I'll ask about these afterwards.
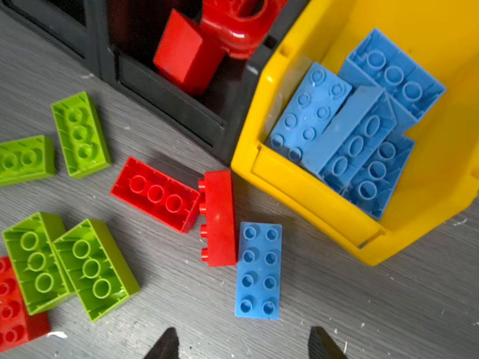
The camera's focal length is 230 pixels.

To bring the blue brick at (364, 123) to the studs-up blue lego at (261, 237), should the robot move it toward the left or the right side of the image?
left

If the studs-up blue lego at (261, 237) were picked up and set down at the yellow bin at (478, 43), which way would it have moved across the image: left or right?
right

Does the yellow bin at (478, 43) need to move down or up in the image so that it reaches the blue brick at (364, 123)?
down

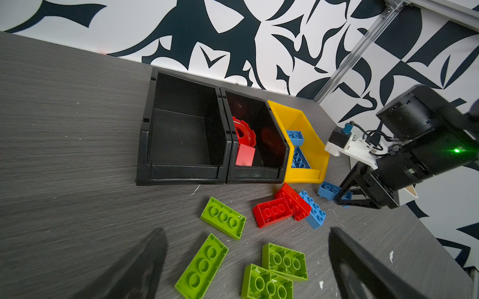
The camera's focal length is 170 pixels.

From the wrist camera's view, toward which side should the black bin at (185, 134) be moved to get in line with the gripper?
right

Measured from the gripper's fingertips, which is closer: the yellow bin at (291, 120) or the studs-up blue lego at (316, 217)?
studs-up blue lego

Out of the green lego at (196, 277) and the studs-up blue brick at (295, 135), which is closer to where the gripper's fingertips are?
green lego

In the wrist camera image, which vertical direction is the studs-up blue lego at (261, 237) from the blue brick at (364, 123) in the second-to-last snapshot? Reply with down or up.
down

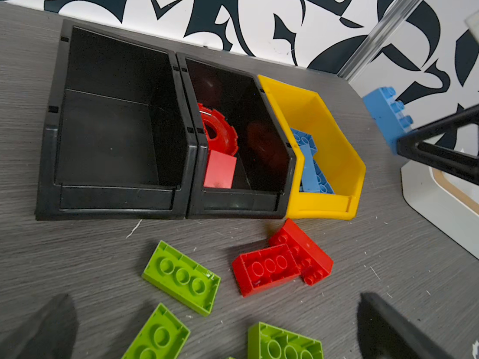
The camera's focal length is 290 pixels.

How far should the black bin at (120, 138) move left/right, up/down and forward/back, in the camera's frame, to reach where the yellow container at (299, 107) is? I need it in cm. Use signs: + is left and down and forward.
-24.2, -4.8, 12.7

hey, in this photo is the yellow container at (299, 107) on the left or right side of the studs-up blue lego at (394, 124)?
left

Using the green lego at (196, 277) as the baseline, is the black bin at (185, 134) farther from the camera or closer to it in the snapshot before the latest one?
farther

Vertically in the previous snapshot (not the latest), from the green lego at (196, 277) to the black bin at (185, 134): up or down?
up

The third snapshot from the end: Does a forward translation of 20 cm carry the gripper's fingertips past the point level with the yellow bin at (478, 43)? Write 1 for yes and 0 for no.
1

